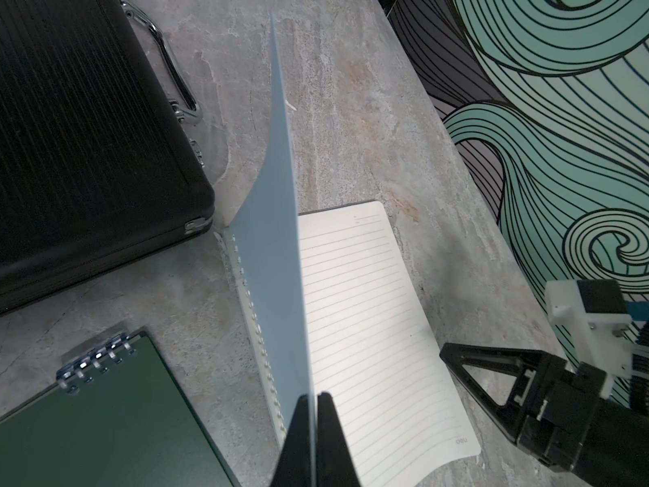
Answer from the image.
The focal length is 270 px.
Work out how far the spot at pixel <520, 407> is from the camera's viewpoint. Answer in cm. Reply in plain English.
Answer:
20.4 centimetres.
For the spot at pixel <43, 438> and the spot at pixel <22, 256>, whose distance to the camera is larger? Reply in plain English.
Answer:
I think the spot at pixel <43, 438>.
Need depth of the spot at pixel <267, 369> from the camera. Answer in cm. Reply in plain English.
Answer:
I'd estimate 22.9 centimetres.
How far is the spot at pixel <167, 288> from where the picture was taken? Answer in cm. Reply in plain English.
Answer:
21.6 centimetres from the camera.
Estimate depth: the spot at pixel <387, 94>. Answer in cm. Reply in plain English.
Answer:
That's 40.2 centimetres.
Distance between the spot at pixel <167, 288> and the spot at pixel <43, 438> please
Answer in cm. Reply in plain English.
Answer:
Around 11.0 centimetres.
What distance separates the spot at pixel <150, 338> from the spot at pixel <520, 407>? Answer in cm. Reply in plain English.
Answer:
They're about 28.2 centimetres apart.
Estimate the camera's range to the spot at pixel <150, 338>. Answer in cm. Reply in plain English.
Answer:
That's 20.3 centimetres.
